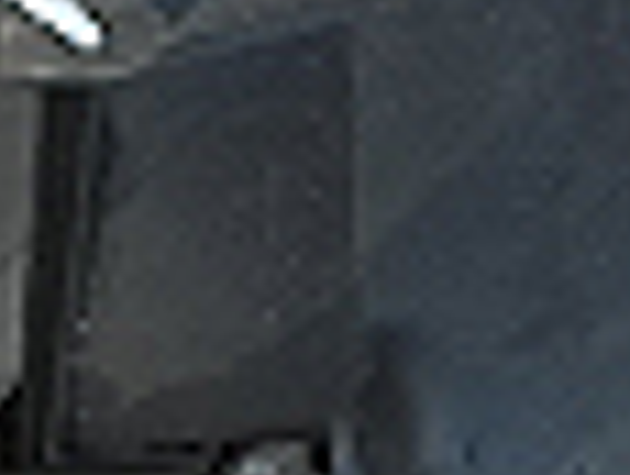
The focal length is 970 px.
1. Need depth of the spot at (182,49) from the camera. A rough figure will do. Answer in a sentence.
The camera sees the spot at (182,49) at a depth of 87cm.
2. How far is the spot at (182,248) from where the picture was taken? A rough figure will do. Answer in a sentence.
The distance between the lens and the spot at (182,248) is 55cm.
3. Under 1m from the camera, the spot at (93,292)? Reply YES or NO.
YES.
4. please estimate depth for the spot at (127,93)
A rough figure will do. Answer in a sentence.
From where the picture was taken, the spot at (127,93) is about 62cm away.
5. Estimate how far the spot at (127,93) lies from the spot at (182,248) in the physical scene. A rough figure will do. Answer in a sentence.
The straight-line distance between the spot at (182,248) and the spot at (127,93) is 12cm.
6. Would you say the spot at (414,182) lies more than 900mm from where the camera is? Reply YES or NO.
NO.
